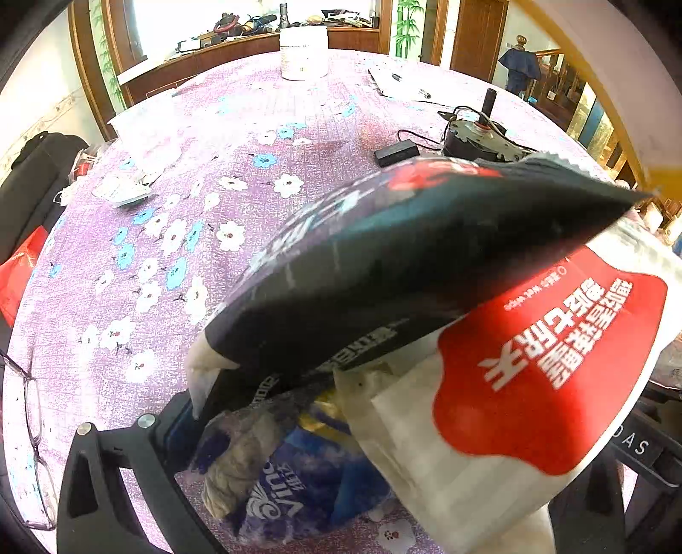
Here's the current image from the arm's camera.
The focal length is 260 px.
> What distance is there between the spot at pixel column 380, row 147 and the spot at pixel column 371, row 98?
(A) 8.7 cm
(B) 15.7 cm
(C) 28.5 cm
(B)
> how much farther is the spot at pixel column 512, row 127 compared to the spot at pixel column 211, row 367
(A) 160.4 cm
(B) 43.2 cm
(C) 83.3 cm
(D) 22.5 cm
(D)
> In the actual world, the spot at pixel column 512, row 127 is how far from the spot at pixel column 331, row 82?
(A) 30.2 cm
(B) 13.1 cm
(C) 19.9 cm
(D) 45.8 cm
(A)
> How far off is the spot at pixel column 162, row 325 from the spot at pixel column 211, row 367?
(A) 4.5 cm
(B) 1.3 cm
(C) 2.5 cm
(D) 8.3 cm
(D)
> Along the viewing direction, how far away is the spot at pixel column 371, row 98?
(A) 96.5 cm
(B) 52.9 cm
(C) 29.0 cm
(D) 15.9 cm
(C)
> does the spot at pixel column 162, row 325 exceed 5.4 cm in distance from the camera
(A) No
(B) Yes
(B)
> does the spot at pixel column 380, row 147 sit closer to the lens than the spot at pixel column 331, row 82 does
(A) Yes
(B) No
(A)
